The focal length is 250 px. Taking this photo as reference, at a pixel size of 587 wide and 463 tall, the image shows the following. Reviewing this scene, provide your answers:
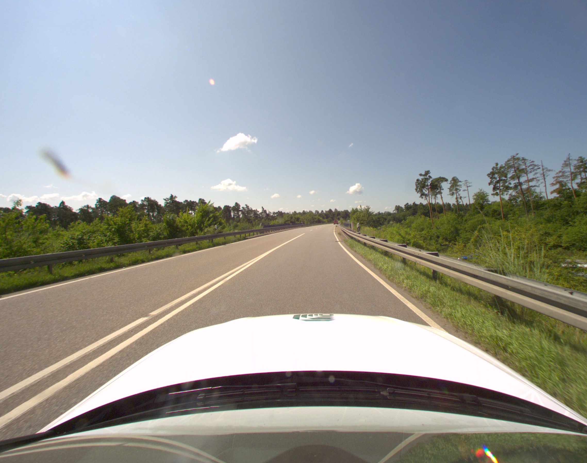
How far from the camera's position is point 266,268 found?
8396 mm

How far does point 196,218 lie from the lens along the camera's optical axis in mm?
28178

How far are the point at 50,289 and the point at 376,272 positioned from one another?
8275 millimetres

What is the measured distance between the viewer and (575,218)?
50.4 metres

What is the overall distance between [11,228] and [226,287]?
32.1ft

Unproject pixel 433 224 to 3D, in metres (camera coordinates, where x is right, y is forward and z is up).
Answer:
(43.06, 73.80, 2.12)

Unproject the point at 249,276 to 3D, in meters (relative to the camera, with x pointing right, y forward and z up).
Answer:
(-1.20, 7.18, -1.24)

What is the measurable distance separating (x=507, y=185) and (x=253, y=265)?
7923 cm

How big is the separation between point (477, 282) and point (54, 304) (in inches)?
300

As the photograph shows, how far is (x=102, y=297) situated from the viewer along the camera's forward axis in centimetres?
565

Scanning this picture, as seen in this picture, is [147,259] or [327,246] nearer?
[147,259]

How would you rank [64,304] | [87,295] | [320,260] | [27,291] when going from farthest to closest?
1. [320,260]
2. [27,291]
3. [87,295]
4. [64,304]

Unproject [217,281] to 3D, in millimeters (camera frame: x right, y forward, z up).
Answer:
(-1920, 6642, -1267)

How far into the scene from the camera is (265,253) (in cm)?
1205

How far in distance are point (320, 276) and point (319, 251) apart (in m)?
5.52

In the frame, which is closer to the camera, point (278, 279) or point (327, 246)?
point (278, 279)

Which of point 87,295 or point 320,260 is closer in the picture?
point 87,295

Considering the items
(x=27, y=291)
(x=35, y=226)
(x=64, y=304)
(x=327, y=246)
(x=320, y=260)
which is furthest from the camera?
(x=327, y=246)

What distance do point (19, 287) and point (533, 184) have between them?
94.9 metres

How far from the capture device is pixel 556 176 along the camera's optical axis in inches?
2585

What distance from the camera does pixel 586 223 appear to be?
45.3 metres

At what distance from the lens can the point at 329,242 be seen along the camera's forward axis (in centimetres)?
1744

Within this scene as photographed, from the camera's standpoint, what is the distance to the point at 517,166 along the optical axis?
65.7 metres
